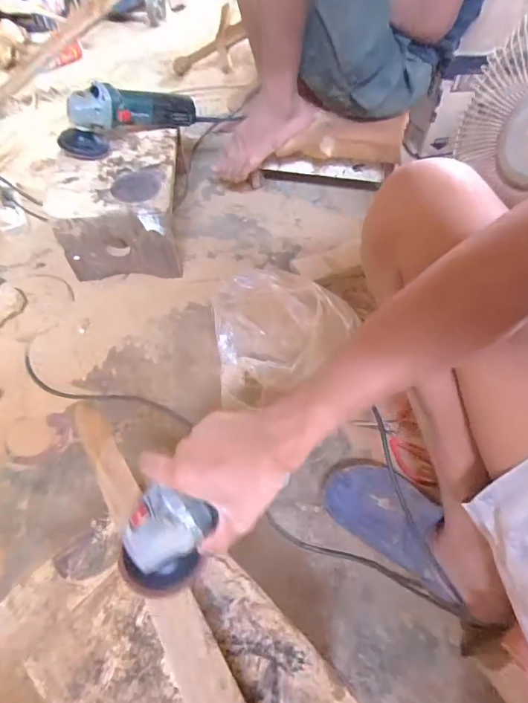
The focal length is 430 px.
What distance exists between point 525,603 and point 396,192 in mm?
406

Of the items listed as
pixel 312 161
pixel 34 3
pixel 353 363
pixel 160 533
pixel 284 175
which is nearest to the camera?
pixel 353 363

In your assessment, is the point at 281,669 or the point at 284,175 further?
the point at 284,175

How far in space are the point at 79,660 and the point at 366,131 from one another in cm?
101.6

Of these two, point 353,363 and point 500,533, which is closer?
point 353,363

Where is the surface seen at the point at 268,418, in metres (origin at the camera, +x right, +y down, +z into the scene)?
(0.004, 0.060, 0.385)

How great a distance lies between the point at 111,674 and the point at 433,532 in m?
0.40

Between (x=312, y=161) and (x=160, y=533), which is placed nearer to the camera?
(x=160, y=533)

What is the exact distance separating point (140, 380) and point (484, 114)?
677 millimetres

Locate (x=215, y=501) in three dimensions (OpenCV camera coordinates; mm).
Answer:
(-44, 137, 393)

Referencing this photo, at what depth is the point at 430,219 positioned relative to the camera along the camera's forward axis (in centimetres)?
41.3

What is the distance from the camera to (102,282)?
92.6cm

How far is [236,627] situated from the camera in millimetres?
451

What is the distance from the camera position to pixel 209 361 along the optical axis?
0.84m

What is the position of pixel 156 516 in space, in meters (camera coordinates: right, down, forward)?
(-0.101, 0.154, 0.406)

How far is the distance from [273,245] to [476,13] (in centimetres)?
62.3

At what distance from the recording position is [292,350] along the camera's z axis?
831 millimetres

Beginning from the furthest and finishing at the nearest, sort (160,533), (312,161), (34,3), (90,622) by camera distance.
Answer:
1. (34,3)
2. (312,161)
3. (90,622)
4. (160,533)

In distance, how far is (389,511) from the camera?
0.61 meters

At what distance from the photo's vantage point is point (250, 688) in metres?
0.42

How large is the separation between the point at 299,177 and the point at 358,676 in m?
1.02

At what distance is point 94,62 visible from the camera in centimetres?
157.5

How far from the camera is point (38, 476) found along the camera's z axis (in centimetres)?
73.7
